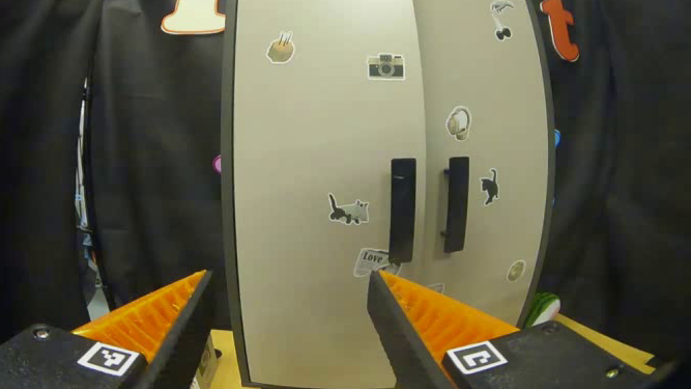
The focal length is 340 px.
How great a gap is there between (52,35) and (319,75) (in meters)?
0.641

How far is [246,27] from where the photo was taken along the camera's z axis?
37.9cm

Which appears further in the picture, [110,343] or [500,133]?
[500,133]

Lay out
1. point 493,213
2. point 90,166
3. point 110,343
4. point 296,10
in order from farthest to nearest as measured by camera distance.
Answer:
1. point 90,166
2. point 493,213
3. point 296,10
4. point 110,343

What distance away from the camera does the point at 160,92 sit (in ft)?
2.230

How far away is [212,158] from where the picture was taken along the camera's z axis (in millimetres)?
745

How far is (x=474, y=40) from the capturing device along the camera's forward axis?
0.433 m

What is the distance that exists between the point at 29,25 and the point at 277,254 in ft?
2.345

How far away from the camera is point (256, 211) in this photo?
41.8cm

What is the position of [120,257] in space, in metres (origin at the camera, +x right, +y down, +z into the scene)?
(-0.567, 0.220, 0.712)

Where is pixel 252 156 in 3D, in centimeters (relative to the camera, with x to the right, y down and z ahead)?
(-11.8, -5.4, 40.7)

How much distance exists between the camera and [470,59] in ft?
1.435

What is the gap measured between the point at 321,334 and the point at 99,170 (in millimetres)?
668

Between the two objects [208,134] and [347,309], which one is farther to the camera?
[208,134]

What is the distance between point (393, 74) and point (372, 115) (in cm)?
7.0

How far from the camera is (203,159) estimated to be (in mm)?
741

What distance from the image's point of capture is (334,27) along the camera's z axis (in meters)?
0.386

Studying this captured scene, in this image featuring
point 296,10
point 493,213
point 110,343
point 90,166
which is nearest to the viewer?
point 110,343

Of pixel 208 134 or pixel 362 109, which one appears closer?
pixel 362 109

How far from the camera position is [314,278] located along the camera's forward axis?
0.438m

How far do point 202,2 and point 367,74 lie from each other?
579 mm

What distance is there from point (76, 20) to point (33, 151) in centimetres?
38.3

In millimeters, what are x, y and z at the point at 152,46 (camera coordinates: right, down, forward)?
(-480, -408, 647)
